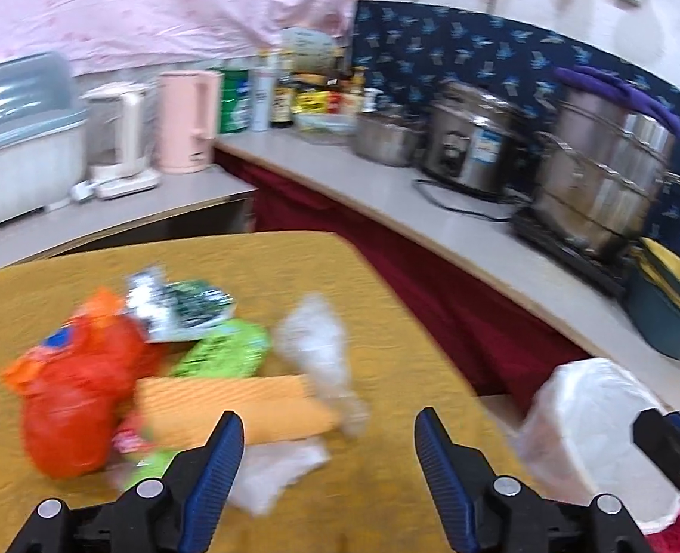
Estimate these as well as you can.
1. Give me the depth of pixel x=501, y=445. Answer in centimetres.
It's roughly 29.7 centimetres from the lens.
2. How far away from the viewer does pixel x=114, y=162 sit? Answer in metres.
Pixel x=114, y=162 sits about 0.633 metres away.
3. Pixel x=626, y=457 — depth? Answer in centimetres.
Depth: 37.5 centimetres.
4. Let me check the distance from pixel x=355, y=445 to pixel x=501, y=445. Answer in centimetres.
approx 14.6 centimetres
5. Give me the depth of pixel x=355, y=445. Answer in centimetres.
Depth: 27.5 centimetres.
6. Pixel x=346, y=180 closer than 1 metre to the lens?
yes
